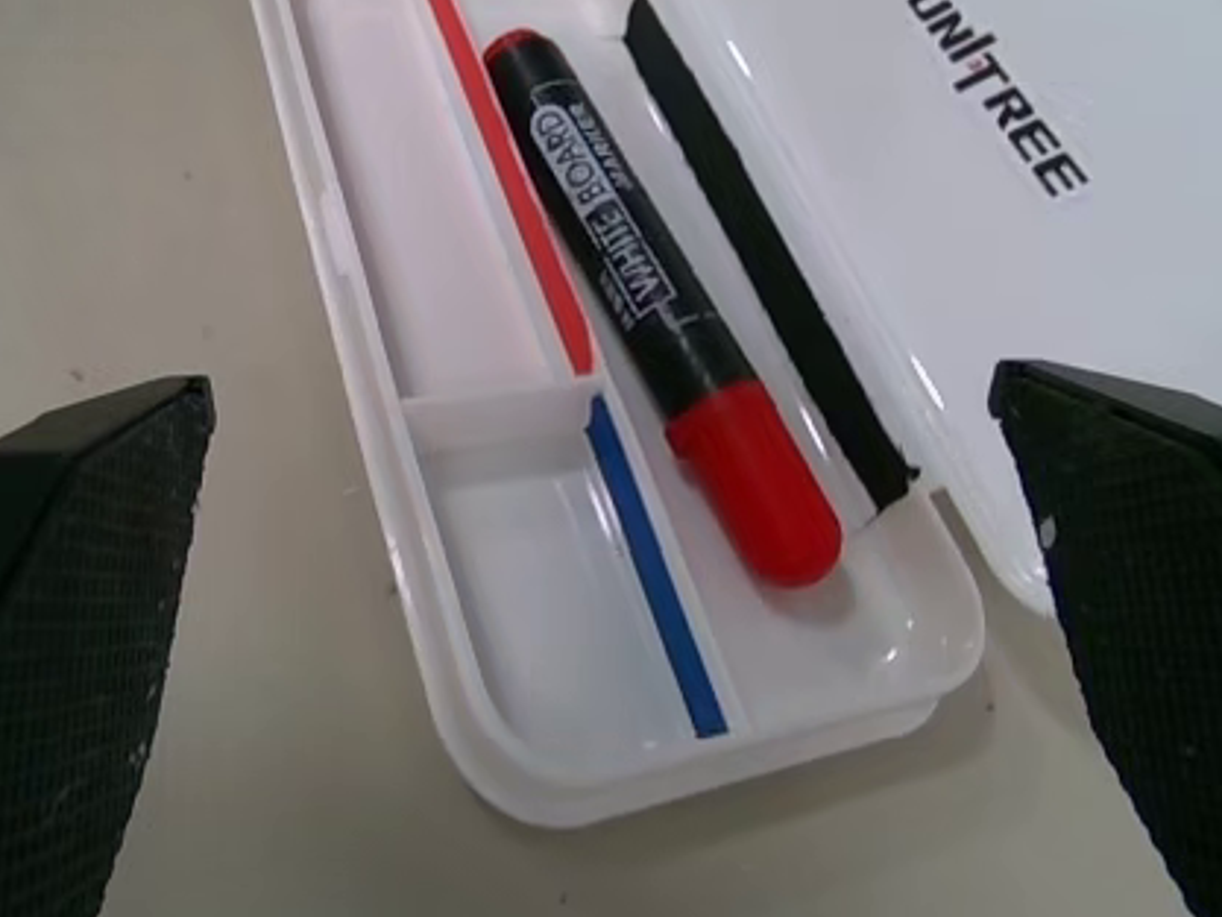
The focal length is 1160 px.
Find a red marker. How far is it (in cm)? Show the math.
Position in the image: (728, 435)
Opposite edges: (619, 332), (697, 285)
Size in the image = sqrt((697 - 619)^2 + (332 - 285)^2) = 91 px
Real size: about 1.6 cm
Distance from the camera = focal length * real size / size in the image = 1160 * 1.6 / 91 = 20.4 cm
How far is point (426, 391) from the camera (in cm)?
20.6
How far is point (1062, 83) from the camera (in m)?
0.20
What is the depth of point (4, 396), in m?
0.18
